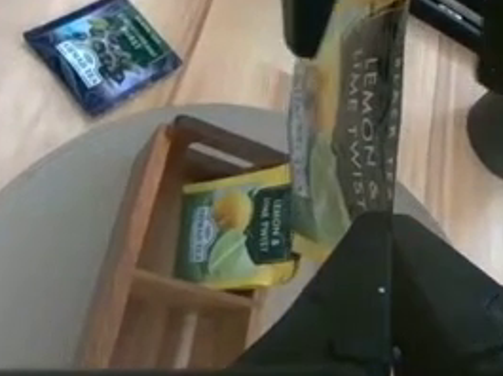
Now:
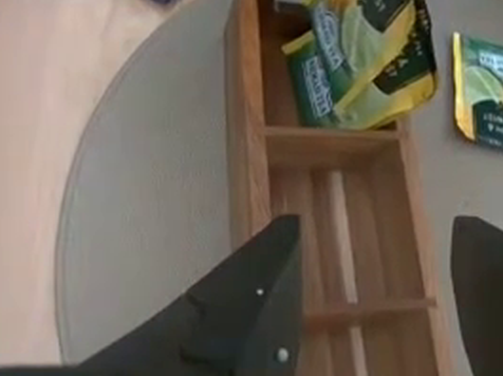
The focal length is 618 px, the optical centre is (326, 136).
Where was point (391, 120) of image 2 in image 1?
[251, 288]
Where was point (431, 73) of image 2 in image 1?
[294, 261]
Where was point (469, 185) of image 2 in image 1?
hidden
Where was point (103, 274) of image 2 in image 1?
out of view
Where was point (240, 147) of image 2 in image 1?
[109, 277]
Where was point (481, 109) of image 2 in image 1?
hidden
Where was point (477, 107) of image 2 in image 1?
hidden
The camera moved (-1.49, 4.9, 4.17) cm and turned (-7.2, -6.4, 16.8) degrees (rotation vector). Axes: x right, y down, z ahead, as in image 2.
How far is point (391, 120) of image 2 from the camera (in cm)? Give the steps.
Match in image 1: (251, 288)
Lens distortion: small
Corrected for the turn = (251, 288) rotated by (7.2, 6.4, -16.8) degrees = (355, 213)
Shift in y = 213 − 120 = 93 px
Pixels from centre = 213 − 136 = 77 px
Depth = (focal length × move down − pixels from centre × move ahead) ÷ shift = (618 × 4.9 − 77 × 4.17) ÷ 93 = (3028.2 − 321.09) ÷ 93 = 2707.11 ÷ 93 = 29.1 cm
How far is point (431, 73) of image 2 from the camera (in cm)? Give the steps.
Match in image 1: (294, 261)
Lens distortion: small
Corrected for the turn = (294, 261) rotated by (7.2, 6.4, -16.8) degrees = (388, 177)
Shift in y = 177 − 73 = 104 px
Pixels from centre = 177 − 136 = 41 px
Depth = (focal length × move down − pixels from centre × move ahead) ÷ shift = (618 × 4.9 − 41 × 4.17) ÷ 104 = (3028.2 − 170.97) ÷ 104 = 2857.23 ÷ 104 = 27.5 cm
